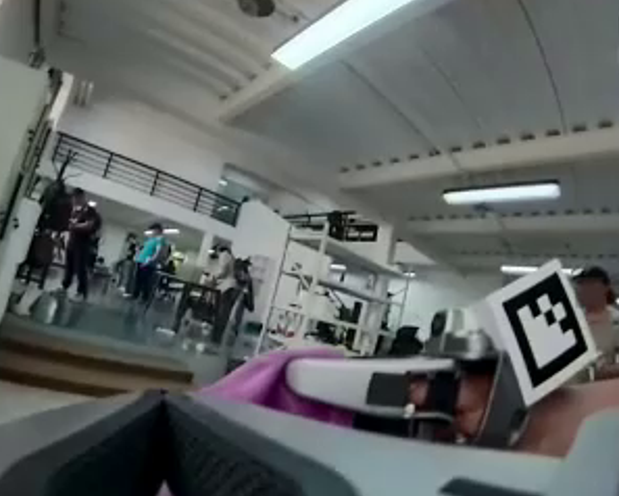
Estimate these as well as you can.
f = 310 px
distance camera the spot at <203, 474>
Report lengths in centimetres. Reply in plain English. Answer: The depth of the spot at <203, 474> is 7.9 centimetres.
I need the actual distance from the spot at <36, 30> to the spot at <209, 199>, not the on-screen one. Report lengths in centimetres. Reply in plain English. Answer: The real-world distance between the spot at <36, 30> and the spot at <209, 199> is approximately 298.9 centimetres.
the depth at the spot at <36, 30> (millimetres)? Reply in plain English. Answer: The spot at <36, 30> lies at roughly 1551 millimetres from the camera.
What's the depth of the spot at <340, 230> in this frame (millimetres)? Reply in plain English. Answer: Relative to the camera, the spot at <340, 230> sits at a depth of 5055 millimetres.
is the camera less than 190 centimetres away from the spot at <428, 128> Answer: No
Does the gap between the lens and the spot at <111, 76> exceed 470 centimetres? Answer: No
